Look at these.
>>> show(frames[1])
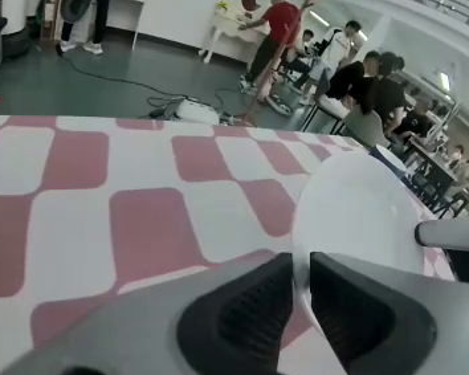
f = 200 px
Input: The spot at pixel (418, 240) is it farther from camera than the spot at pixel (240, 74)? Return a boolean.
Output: false
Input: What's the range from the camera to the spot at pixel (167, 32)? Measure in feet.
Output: 8.4 ft
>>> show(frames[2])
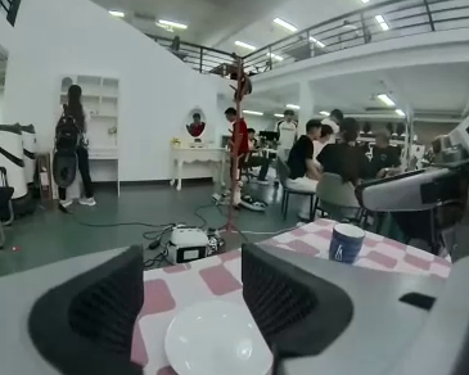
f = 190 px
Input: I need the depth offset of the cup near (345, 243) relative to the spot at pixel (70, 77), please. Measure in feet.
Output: -5.1 ft
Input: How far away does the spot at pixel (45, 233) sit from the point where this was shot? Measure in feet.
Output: 4.5 ft
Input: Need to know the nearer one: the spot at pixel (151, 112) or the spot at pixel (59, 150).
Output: the spot at pixel (59, 150)
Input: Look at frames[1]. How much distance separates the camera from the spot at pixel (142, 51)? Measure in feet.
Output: 7.5 ft
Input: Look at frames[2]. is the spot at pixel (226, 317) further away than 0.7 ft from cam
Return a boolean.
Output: true
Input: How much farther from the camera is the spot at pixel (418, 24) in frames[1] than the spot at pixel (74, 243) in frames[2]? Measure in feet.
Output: 1.4 ft
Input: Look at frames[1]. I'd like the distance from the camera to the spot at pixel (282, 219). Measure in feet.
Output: 0.8 ft
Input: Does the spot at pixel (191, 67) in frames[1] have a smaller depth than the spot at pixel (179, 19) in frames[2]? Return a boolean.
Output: true
